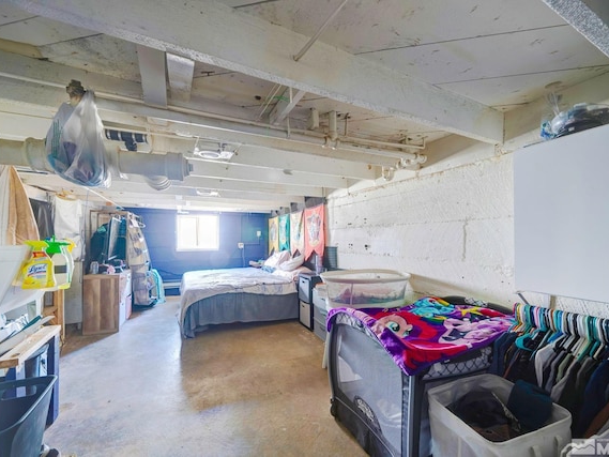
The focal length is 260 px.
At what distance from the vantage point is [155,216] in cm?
636

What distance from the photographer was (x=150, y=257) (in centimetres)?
624

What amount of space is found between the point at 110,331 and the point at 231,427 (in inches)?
113

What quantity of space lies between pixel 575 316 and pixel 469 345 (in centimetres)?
56

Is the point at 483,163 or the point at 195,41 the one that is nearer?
the point at 195,41

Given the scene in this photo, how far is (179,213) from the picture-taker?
6548mm

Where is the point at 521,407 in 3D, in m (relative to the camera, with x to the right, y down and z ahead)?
(0.99, 0.81, 1.23)

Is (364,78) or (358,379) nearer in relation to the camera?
(364,78)

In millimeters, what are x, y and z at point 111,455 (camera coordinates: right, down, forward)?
(-1190, 1396, 1551)

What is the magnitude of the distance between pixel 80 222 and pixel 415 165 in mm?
4673

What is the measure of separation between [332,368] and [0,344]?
2056 mm

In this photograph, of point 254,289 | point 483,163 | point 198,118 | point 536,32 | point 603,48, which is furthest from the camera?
point 254,289

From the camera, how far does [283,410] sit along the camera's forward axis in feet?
6.62

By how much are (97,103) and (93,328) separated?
3517mm

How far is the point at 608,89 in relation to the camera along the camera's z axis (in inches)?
56.9

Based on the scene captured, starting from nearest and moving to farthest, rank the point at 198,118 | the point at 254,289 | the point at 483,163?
the point at 198,118 → the point at 483,163 → the point at 254,289

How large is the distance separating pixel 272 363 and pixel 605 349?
2449mm

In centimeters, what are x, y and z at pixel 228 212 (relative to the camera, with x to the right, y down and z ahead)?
(-206, -43, 691)

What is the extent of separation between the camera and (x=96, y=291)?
3.54 meters

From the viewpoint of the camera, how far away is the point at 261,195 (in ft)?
14.6

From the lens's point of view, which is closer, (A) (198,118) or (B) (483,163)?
(A) (198,118)

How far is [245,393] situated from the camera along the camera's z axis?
2.22 metres

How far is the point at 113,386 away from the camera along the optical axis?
7.47ft
